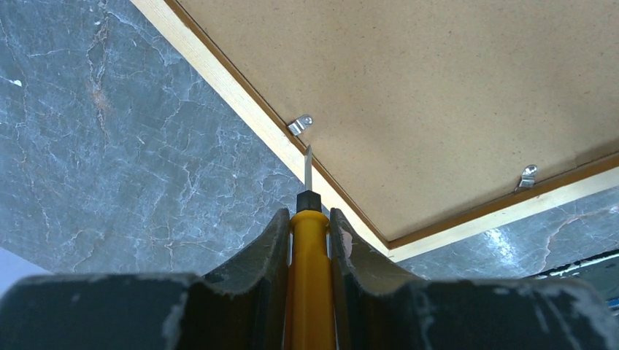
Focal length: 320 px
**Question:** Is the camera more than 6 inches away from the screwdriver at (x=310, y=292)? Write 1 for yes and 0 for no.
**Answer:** 0

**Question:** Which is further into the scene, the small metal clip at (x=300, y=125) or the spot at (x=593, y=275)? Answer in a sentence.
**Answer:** Between the small metal clip at (x=300, y=125) and the spot at (x=593, y=275), the more distant from the lens is the spot at (x=593, y=275).

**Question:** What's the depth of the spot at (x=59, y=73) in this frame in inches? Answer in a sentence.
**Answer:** The distance between the lens and the spot at (x=59, y=73) is 8.0 inches.

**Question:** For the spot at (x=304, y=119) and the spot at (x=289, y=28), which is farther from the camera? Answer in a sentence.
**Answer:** Of the spot at (x=304, y=119) and the spot at (x=289, y=28), the camera is farther from the spot at (x=304, y=119).

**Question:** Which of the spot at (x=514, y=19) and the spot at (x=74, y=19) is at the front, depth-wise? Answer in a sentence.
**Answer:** The spot at (x=514, y=19) and the spot at (x=74, y=19) differ in depth, and the closer of them is the spot at (x=514, y=19).

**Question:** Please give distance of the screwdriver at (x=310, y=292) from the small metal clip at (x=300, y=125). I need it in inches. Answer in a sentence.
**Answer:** From the screwdriver at (x=310, y=292) to the small metal clip at (x=300, y=125) it is 4.5 inches.

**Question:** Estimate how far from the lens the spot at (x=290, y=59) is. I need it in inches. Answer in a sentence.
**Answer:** The spot at (x=290, y=59) has a depth from the camera of 6.7 inches.

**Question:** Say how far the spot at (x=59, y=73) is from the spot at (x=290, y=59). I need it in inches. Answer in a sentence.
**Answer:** A string stretched from the spot at (x=59, y=73) to the spot at (x=290, y=59) would measure 6.2 inches.

